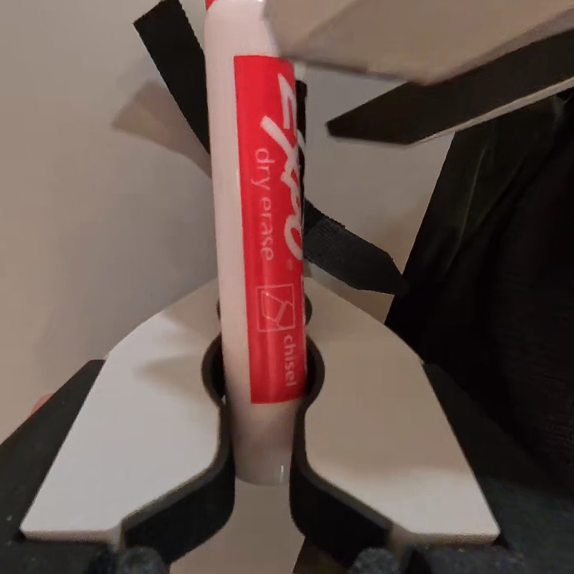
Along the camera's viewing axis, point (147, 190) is 18cm out.
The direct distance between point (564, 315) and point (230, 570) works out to 23cm.
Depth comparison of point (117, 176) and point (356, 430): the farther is point (117, 176).
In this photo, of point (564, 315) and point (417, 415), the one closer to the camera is point (417, 415).
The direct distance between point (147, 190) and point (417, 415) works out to 14cm.
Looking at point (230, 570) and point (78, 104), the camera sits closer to point (78, 104).
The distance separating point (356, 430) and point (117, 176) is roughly 14cm.
